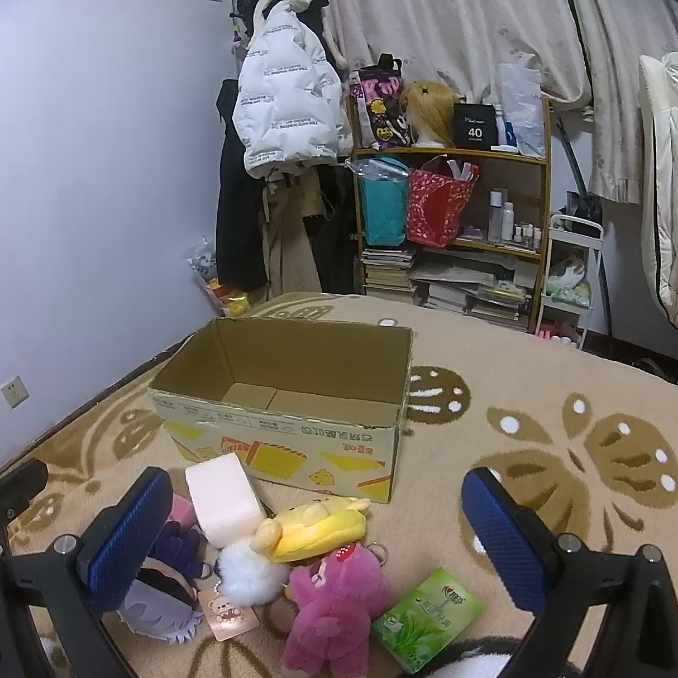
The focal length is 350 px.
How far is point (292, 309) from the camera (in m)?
0.725
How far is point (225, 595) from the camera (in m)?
0.223
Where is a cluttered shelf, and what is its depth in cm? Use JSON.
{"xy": [453, 224], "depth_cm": 100.8}
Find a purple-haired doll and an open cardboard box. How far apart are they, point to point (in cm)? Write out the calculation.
Purple-haired doll: at (162, 604), depth ≈ 20.4 cm
Open cardboard box: at (285, 425), depth ≈ 27.8 cm
Offset in the image plane ≈ 16.8 cm
Depth offset = 27.8 - 20.4 = 7.4 cm
Total distance = √(offset in the image plane² + depth offset²) = √(16.8² + 7.4²) = 18.4 cm
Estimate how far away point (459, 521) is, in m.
0.284
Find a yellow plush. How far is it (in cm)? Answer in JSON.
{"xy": [313, 528], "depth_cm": 22.8}
